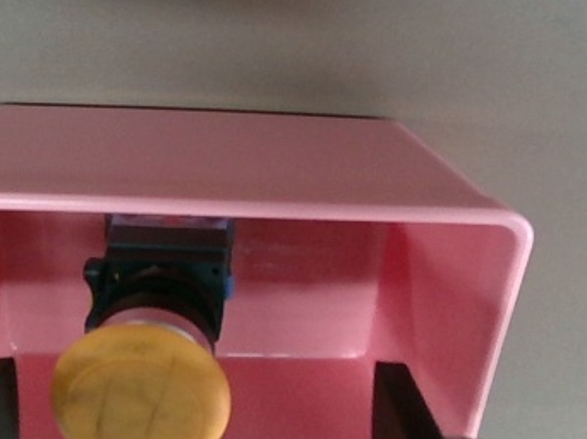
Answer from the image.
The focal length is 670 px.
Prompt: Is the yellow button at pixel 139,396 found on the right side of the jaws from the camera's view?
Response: no

